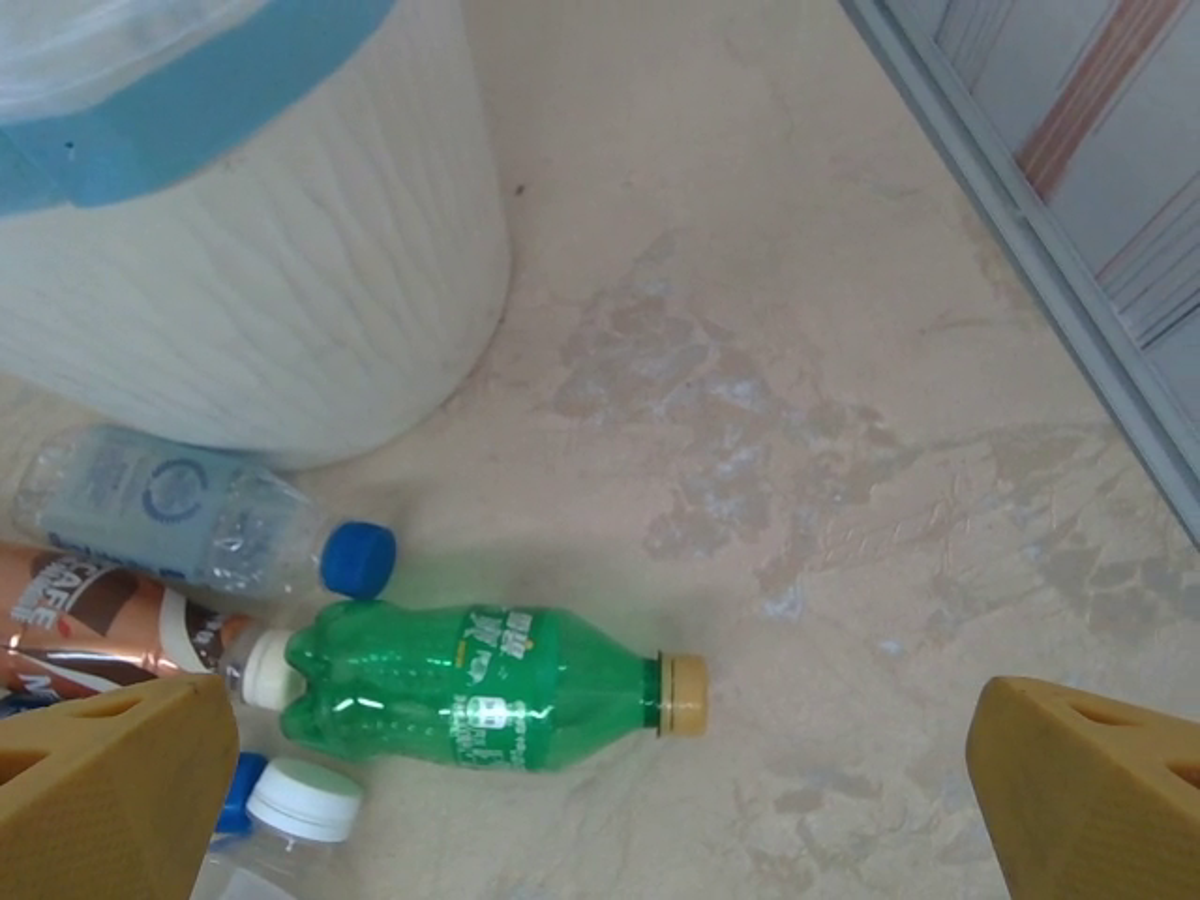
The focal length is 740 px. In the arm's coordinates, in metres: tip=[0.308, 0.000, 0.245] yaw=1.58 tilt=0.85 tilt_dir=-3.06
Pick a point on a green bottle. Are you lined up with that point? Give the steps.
Green bottle: pixel (490, 685)
Where the gripper would land if it went straight down: (648, 730)
Offset right in the picture ≈ -0.055 m
Offset up in the picture ≈ 0.015 m
Picture right, in the arm's axes = (cos(yaw), sin(yaw)) = (cos(1.58), sin(1.58)) = (-0.009, 1.000)
Picture up, in the arm's axes = (-sin(yaw), cos(yaw)) = (-1.000, -0.009)
Move = offset right * picture right + offset up * picture up = -0.055 * (-0.009, 1.000) + 0.015 * (-1.000, -0.009) = (-0.015, -0.055) m
Target = tip + move = (0.308, 0.000) + (-0.015, -0.055) = (0.293, -0.055) m
Distance to move = sqrt((-0.015)^2 + (-0.055)^2) = 0.057 m
Lined up (within 0.02 m)? 0.057 >= 0.02, so no
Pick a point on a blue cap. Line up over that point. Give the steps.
Blue cap: pixel (359, 559)
Where the gripper would land if it went straight down: (648, 730)
Offset right in the picture ≈ -0.117 m
Offset up in the picture ≈ 0.065 m
Picture right, in the arm's axes = (cos(yaw), sin(yaw)) = (cos(1.58), sin(1.58)) = (-0.009, 1.000)
Picture up, in the arm's axes = (-sin(yaw), cos(yaw)) = (-1.000, -0.009)
Move = offset right * picture right + offset up * picture up = -0.117 * (-0.009, 1.000) + 0.065 * (-1.000, -0.009) = (-0.064, -0.118) m
Target = tip + move = (0.308, 0.000) + (-0.064, -0.118) = (0.244, -0.118) m
Distance to move = sqrt((-0.064)^2 + (-0.118)^2) = 0.134 m
Lined up already (within 0.02 m)? 0.134 >= 0.02, so no
